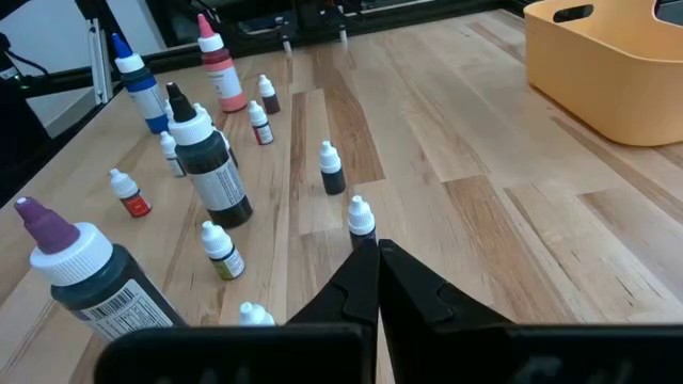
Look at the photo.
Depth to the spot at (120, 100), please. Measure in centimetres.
That's 57.3 cm.
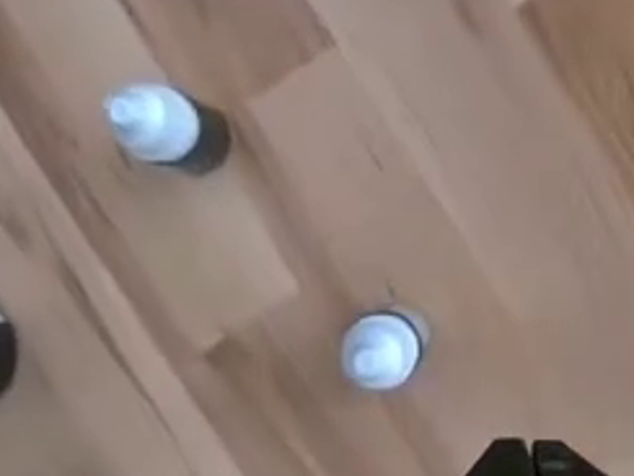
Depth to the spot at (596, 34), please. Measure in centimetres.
That's 21.8 cm.
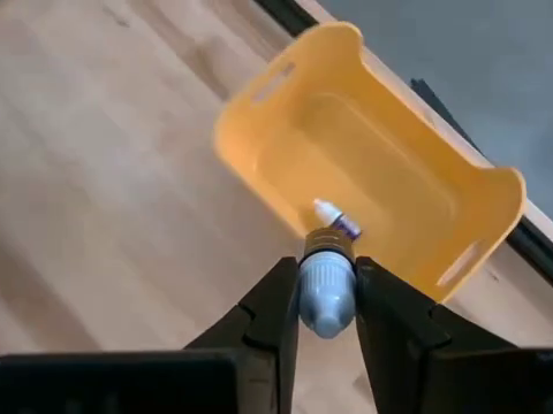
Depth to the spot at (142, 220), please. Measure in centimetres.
That's 34.3 cm.
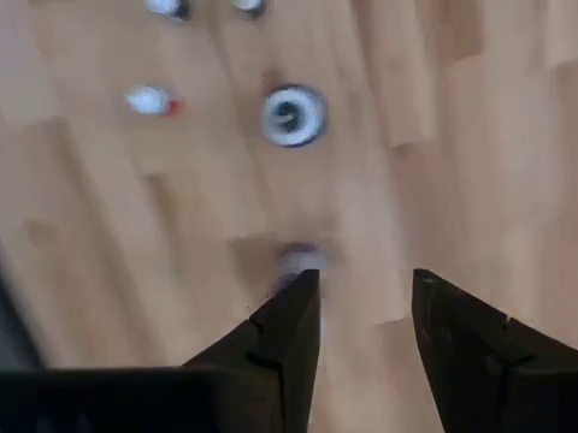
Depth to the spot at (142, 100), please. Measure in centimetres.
That's 26.2 cm.
